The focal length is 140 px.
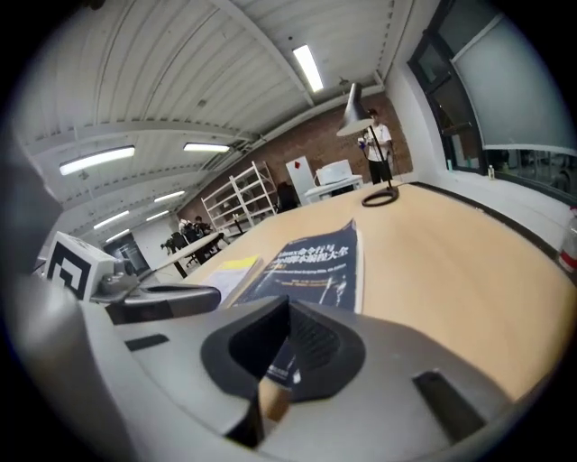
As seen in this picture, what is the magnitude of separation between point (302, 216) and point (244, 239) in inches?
13.74

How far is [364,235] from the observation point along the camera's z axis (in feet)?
1.01

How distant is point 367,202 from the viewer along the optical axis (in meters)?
0.51

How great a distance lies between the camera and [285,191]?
3714mm

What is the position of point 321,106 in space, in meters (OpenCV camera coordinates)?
(0.824, -2.925, 2.510)

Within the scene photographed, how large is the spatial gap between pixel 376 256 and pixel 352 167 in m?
3.72

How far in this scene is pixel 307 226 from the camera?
0.52 meters

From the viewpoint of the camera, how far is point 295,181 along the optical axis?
329.4cm

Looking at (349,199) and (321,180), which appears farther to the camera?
(321,180)

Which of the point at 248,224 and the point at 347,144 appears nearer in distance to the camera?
the point at 347,144

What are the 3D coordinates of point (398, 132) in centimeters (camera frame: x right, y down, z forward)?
(273.2, -239.0, 230.0)

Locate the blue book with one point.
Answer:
(315, 267)

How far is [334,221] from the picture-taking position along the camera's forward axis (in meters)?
0.47

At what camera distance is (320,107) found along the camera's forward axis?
2.53 meters

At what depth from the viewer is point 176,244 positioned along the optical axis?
3.38m

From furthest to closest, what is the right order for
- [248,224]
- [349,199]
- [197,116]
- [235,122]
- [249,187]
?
1. [248,224]
2. [249,187]
3. [235,122]
4. [197,116]
5. [349,199]

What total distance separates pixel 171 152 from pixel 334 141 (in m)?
4.03

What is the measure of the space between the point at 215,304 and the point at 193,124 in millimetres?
3235
